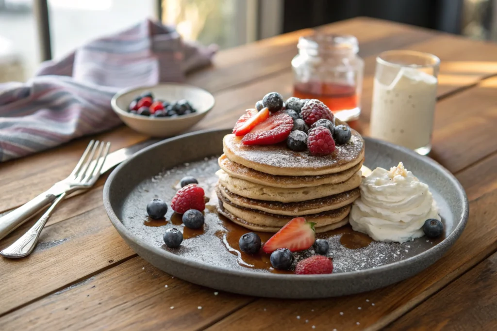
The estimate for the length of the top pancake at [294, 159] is 10.5 cm.
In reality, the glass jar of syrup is 7.7 cm wide.
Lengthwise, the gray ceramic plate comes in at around 26.5 cm.
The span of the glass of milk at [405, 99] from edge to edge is 5.8 cm.
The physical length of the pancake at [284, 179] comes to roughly 10.6 cm.
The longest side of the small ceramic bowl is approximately 9.7 cm.
